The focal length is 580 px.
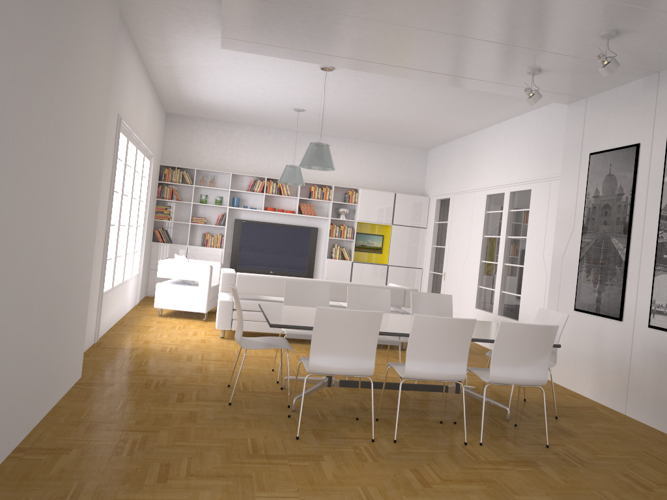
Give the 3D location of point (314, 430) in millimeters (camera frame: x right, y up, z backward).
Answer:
(-140, -1396, -4194)

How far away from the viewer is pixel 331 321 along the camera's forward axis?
396 centimetres

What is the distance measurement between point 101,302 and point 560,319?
4748 mm

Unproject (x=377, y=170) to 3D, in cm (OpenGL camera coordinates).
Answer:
(91, 139, -1199)

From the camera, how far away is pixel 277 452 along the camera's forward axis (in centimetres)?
368

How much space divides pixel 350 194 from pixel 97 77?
24.5 ft

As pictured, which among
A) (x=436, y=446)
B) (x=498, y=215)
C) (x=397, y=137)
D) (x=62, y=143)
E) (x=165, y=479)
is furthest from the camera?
(x=397, y=137)

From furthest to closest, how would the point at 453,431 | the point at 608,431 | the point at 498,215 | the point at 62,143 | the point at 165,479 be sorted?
the point at 498,215 > the point at 608,431 > the point at 453,431 > the point at 62,143 > the point at 165,479

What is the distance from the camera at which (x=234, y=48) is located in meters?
6.18

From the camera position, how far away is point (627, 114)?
19.6 ft

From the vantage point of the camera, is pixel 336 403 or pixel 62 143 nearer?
pixel 62 143

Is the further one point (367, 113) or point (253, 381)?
point (367, 113)

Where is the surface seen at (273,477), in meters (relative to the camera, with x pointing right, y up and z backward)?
(-0.34, -1.37, -3.30)

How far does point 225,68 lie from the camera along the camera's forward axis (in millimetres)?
7623

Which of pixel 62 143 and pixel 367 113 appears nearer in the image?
pixel 62 143

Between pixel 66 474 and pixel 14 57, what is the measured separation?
7.02 feet

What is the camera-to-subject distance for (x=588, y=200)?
6424 mm

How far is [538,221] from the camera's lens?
7.72m

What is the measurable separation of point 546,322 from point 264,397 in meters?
2.73

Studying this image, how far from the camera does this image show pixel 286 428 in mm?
4164

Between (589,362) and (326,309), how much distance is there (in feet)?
12.0

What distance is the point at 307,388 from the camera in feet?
17.5

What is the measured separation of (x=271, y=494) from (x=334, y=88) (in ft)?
20.0
